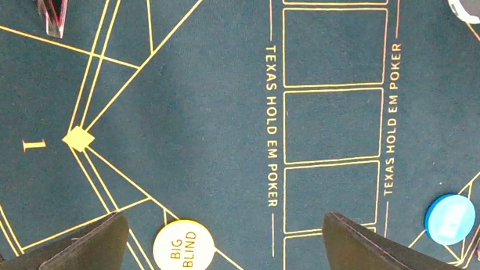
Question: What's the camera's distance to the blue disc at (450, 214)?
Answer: 31.6 cm.

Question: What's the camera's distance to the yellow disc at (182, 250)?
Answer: 27.9 cm.

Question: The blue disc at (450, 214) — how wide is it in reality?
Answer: 5.1 cm.

